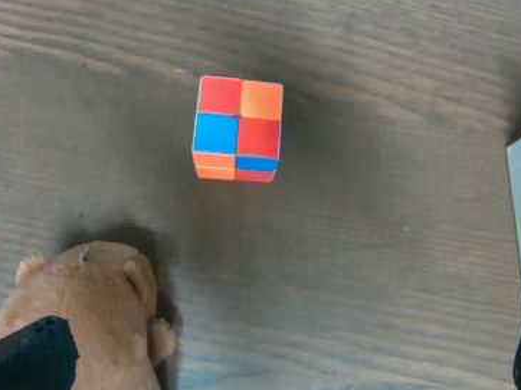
Which would a vertical shutter slit moving right-to-left across the frame expose last, the brown furry plush toy or the cube seen at (238, 111)?

the brown furry plush toy

If a vertical crop line were drawn between the cube seen at (238, 111) and the brown furry plush toy, which side, right or left, should you keep to retain the cube seen at (238, 111)?

right

After rotating the image 180 degrees, would the cube seen at (238, 111) be shown higher than the brown furry plush toy?

no

